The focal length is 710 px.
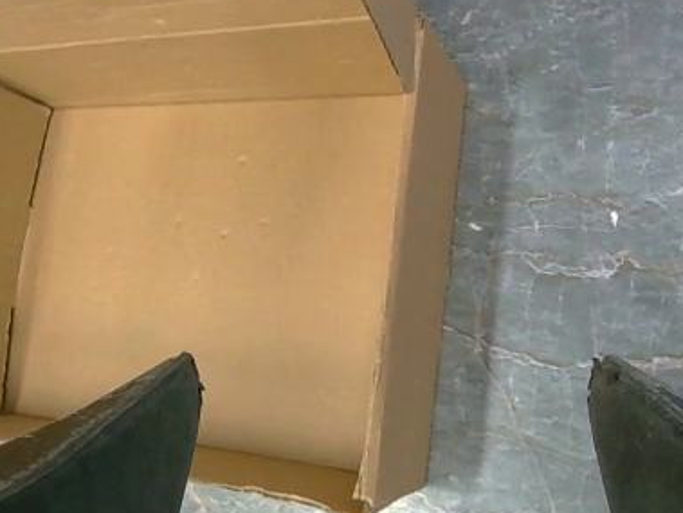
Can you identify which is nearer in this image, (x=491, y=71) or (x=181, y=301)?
(x=491, y=71)

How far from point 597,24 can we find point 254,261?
0.19 meters

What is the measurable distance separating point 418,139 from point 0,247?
0.858ft

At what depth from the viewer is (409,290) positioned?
0.27m

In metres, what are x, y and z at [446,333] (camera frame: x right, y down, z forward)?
(0.046, 0.034, 0.307)

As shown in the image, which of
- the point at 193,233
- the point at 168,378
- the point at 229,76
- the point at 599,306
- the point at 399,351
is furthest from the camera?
the point at 193,233

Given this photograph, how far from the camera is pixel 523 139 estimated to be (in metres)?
0.31

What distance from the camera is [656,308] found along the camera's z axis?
0.27 m

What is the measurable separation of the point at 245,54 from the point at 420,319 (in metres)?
0.14

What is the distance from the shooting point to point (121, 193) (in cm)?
39.9

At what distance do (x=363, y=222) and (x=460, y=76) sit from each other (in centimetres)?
8.1

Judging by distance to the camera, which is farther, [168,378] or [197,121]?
[197,121]

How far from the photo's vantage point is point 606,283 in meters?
0.28

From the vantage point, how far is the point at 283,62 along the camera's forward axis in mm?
323

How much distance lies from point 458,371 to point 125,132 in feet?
0.76

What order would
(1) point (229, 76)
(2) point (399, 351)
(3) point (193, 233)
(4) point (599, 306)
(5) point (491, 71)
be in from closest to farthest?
(2) point (399, 351)
(4) point (599, 306)
(5) point (491, 71)
(1) point (229, 76)
(3) point (193, 233)

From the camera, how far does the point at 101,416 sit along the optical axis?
110 mm

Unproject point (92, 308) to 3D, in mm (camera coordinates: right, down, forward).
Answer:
(-135, 29, 393)

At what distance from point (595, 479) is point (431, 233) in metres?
0.12

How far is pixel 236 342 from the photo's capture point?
35.1cm

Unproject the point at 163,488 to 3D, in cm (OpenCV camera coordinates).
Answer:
(-3.2, 4.2, 12.7)

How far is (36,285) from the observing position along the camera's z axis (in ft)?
1.35

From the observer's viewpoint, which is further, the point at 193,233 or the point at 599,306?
the point at 193,233
